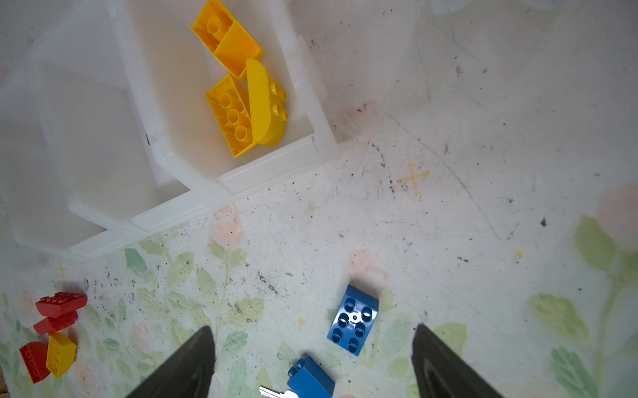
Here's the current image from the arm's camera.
Question: Passing an item from the spot of the studded blue lego @ 357,311 to the spot of the small yellow sloped lego @ 218,29, which image direction does it move: right or left?
Answer: Left.

Question: Sorting the image centre and the small yellow sloped lego @ 218,29 by x ascending, which comes first, the object or the centre?
Answer: The object.

Question: If a waterline drawn on the image rose steadily from its bottom edge, which of the small yellow sloped lego @ 218,29 or the studded blue lego @ 357,311 would it reach first?
Answer: The studded blue lego.

